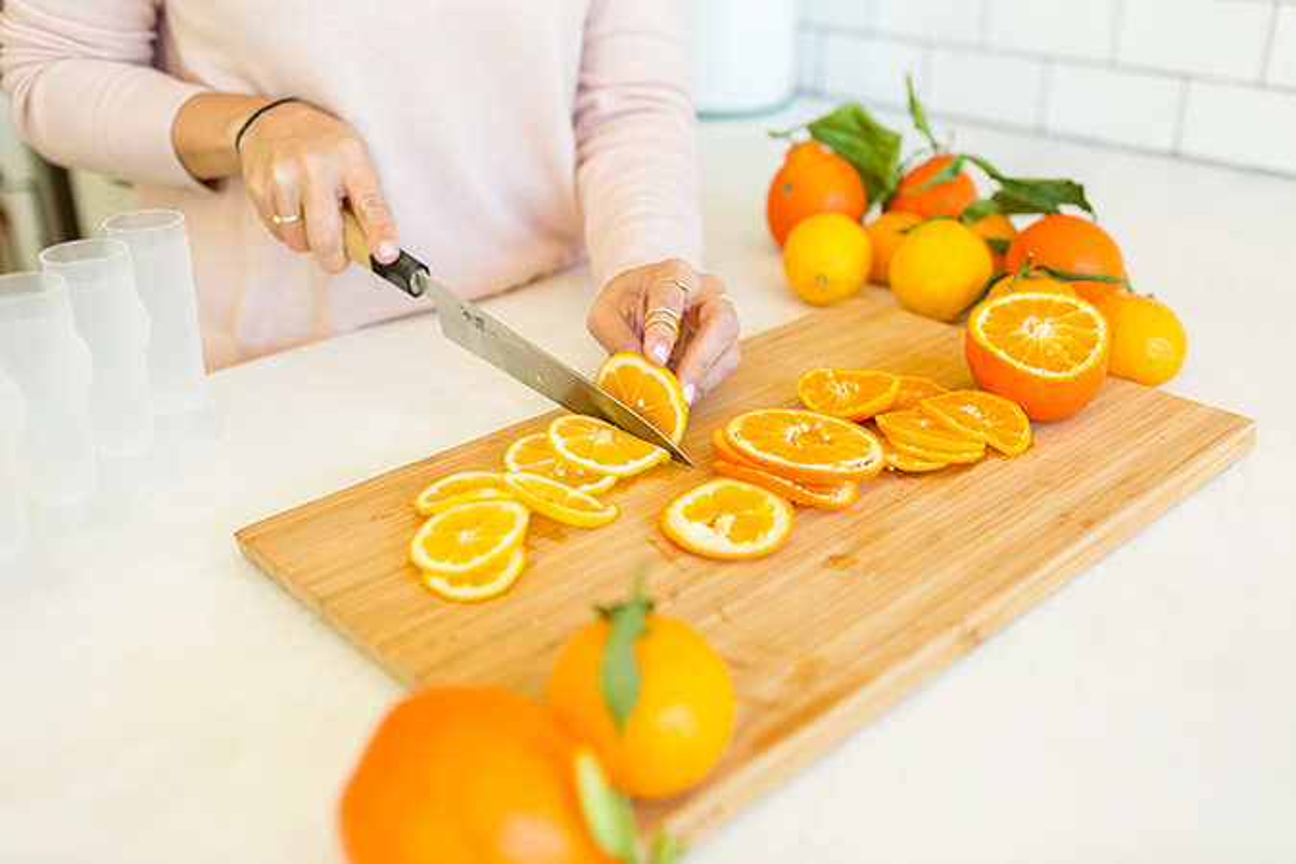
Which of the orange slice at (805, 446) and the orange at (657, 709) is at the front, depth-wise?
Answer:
The orange
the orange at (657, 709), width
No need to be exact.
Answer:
7 cm
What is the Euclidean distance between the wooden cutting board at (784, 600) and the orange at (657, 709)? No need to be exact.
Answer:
14 cm
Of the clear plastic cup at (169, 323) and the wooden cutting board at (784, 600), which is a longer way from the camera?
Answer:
The clear plastic cup
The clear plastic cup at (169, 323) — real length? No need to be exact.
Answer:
13 cm
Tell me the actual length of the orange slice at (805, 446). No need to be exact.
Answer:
8 cm
